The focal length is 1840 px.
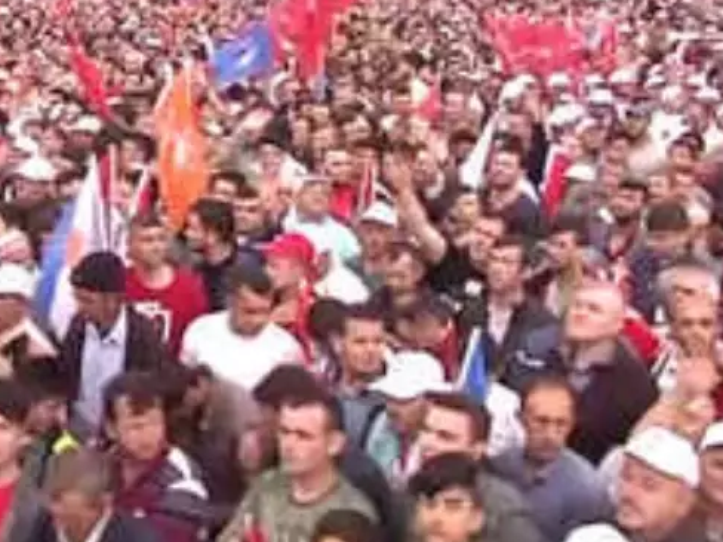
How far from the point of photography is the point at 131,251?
7018 mm

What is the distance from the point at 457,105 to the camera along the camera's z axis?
42.1 ft

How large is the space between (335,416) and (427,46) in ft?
57.1

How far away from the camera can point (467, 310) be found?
704 centimetres

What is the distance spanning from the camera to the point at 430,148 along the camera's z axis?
10546 mm

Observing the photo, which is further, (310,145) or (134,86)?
(134,86)

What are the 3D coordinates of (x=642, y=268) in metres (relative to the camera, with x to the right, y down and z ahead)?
(1.16, -0.01, 7.82)

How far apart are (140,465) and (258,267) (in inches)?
59.4

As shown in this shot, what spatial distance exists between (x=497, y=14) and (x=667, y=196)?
18.1m

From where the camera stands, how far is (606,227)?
8.61 meters

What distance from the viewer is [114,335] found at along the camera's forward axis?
6.11m

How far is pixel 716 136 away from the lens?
37.4ft

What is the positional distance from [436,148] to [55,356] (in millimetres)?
5023

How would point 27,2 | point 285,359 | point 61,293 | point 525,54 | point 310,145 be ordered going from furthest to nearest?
point 27,2 → point 525,54 → point 310,145 → point 61,293 → point 285,359

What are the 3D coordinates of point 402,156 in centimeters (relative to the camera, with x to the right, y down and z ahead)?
(21, -58, 939)

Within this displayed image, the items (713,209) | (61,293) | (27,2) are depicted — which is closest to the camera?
(61,293)

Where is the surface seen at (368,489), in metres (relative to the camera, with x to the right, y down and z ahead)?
(0.01, 0.55, 4.68)

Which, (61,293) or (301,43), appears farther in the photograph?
(301,43)

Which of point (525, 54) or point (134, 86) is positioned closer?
point (134, 86)

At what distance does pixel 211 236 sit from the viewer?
7461 millimetres

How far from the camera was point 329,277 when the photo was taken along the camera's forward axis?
7100 mm

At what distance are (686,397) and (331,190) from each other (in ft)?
11.6

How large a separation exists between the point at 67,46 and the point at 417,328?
14030mm
